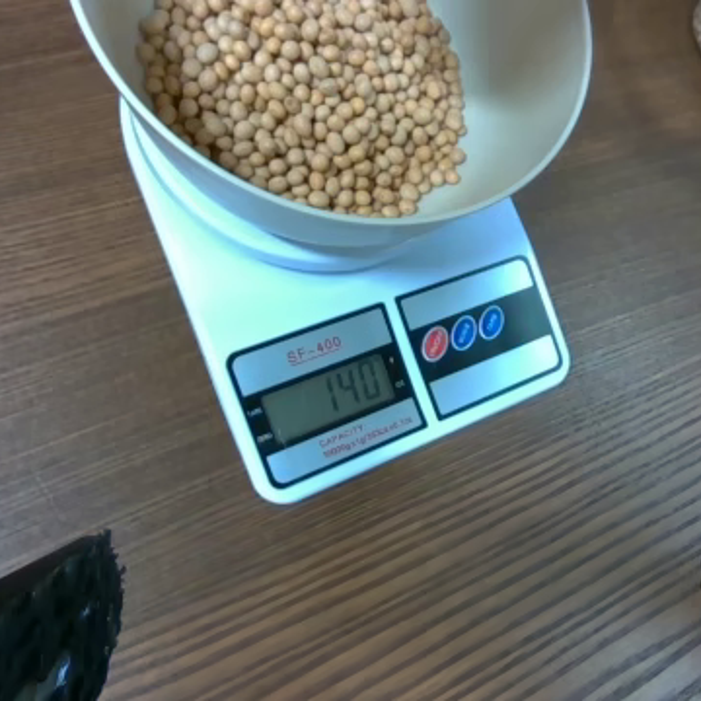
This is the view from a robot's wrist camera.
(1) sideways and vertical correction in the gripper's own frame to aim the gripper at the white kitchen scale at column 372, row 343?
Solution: left 2.3 cm / down 4.0 cm
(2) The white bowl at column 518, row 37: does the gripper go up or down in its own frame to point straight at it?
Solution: up
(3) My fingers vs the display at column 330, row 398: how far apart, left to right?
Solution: left 3.9 cm
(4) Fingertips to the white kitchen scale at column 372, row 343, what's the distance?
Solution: 17.2 cm
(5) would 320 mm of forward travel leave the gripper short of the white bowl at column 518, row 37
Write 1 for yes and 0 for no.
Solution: 0
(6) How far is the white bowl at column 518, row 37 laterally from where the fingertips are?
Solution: right 3.6 cm
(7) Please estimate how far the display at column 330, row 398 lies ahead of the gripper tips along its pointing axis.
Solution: 14.9 cm
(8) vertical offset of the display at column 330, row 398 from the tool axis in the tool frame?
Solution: down 5.6 cm
